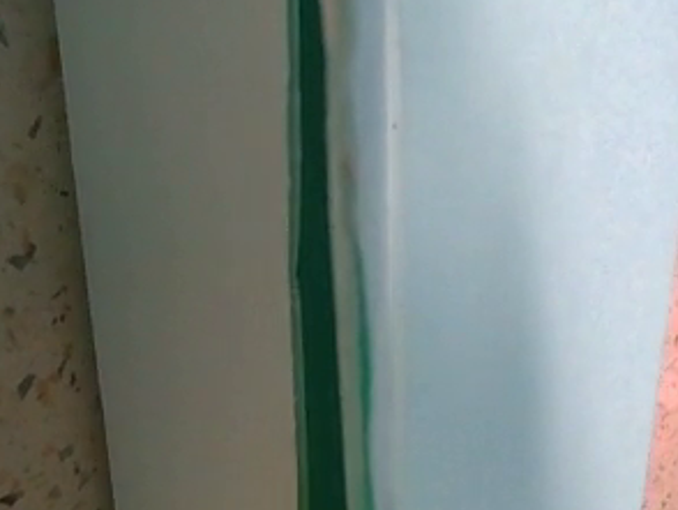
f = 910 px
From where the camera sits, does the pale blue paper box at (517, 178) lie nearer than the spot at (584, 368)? Yes
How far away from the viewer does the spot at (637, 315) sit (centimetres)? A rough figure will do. 15 cm
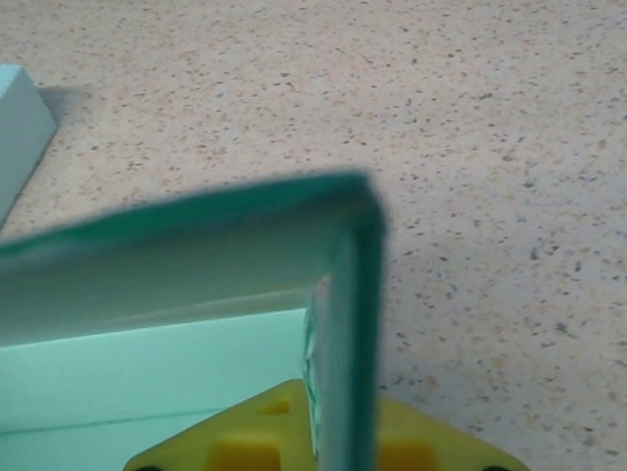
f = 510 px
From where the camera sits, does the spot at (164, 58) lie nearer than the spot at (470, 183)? No
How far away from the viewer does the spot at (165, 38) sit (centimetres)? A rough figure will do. 32 cm
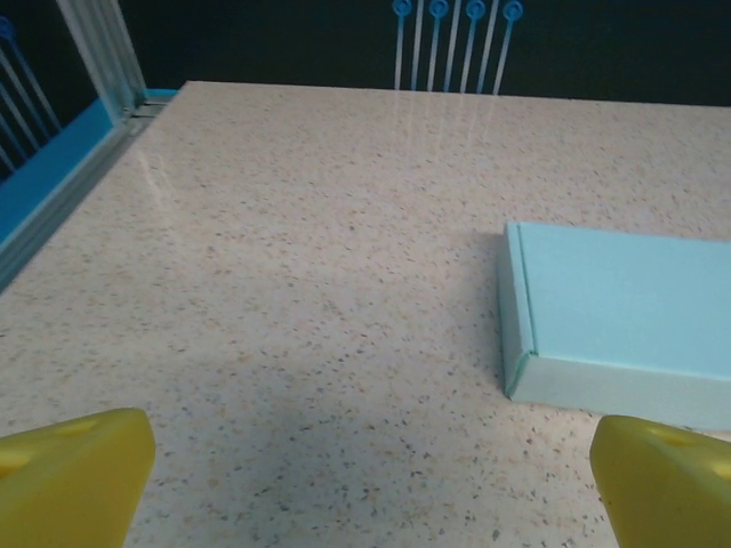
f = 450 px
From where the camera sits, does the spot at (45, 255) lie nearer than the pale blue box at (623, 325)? No
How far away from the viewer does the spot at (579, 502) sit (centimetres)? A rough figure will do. 20 cm
